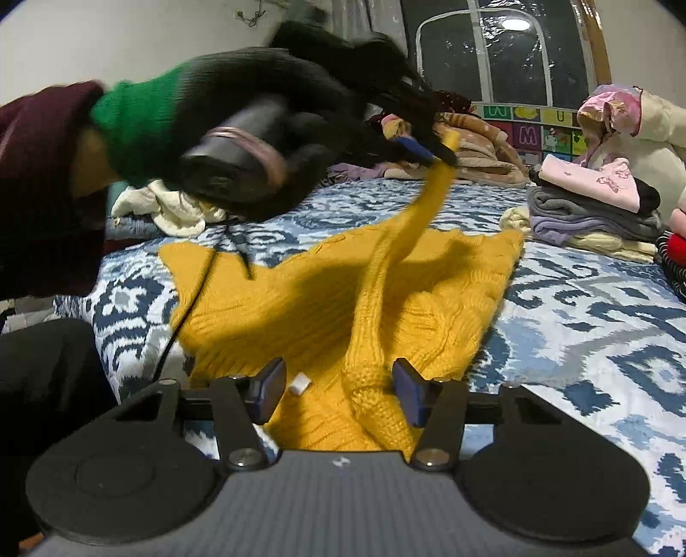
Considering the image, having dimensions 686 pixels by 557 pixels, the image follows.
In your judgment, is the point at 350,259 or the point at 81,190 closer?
the point at 81,190

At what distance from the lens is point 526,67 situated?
3.933 feet

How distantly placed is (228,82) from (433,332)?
0.625 ft

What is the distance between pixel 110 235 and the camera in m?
0.536

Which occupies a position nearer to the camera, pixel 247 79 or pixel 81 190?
pixel 81 190

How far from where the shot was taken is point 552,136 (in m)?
1.281

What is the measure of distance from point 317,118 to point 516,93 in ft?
5.994

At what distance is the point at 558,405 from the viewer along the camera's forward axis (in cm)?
14.0

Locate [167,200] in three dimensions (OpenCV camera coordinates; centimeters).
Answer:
(-35.7, -18.5, 58.0)

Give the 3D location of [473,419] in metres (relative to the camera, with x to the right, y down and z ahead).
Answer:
(0.039, 0.038, 0.081)

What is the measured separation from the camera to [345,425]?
141 mm

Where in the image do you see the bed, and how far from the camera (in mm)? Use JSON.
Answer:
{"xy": [600, 309], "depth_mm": 222}

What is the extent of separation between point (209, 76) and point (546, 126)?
5.901ft

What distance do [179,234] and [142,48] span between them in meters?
1.644

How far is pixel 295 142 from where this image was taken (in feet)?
0.488

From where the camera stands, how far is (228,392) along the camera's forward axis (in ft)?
0.273

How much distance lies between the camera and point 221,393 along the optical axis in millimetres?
83

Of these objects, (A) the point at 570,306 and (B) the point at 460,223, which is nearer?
(A) the point at 570,306
